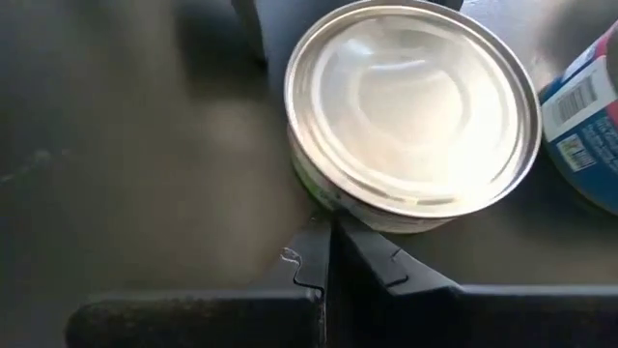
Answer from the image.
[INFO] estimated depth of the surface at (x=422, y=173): 4 inches.
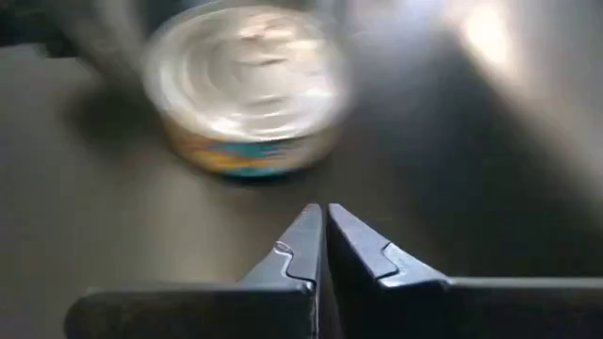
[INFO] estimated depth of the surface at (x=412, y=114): 7 inches.
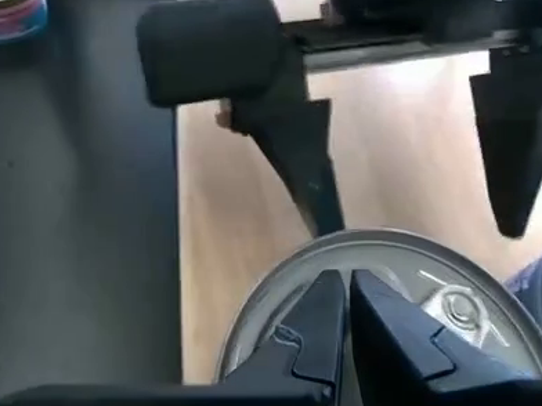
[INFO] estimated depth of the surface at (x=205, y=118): 8 inches.
